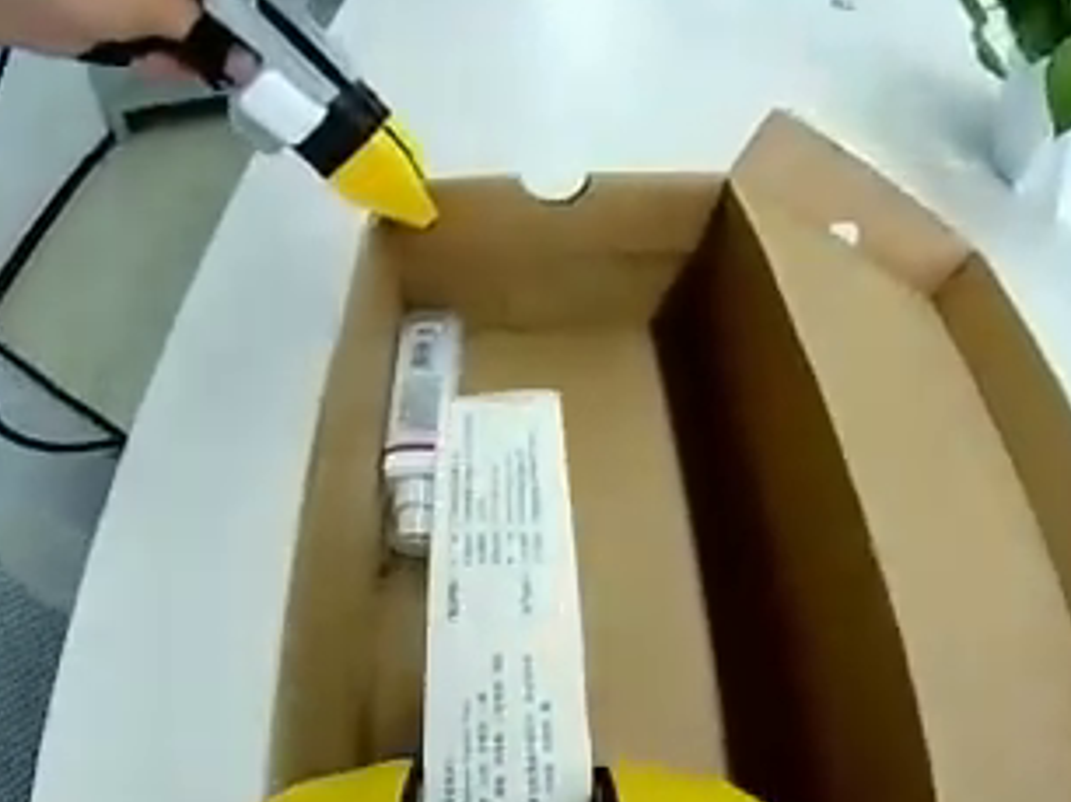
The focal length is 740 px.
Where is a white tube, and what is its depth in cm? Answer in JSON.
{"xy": [418, 415], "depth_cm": 29.5}
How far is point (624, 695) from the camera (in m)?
0.248
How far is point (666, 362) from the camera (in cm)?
34.8
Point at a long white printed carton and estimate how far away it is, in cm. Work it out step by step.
Position in the image: (509, 600)
Edge pixels: (426, 697), (587, 689)
Size in the image = sqrt((587 - 426)^2 + (697 - 689)^2) = 161 px
Physical size ≈ 2.9 cm
Depth = focal length * physical size / size in the image = 740 * 2.9 / 161 = 13.3 cm
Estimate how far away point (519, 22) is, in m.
0.675
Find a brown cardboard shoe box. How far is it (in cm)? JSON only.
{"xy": [327, 537], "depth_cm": 21.4}
